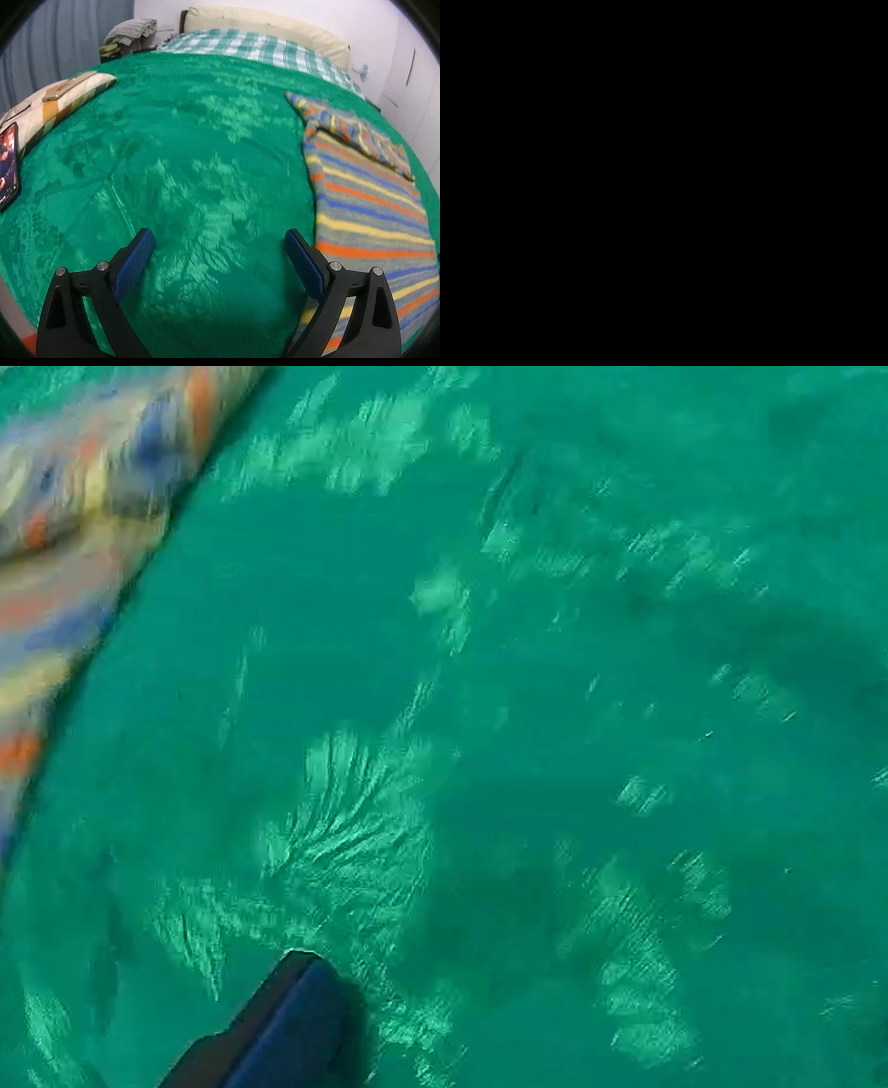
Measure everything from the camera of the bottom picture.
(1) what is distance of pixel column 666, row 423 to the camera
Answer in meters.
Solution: The depth is 0.224 meters.
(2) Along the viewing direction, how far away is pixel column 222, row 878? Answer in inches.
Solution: I'd estimate 5.5 inches.
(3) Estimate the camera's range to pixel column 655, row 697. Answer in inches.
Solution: Approximately 5.8 inches.
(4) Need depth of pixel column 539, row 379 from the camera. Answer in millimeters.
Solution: I'd estimate 268 millimeters.
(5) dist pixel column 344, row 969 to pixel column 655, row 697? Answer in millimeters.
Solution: roughly 84 millimeters
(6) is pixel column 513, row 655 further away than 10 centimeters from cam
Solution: Yes
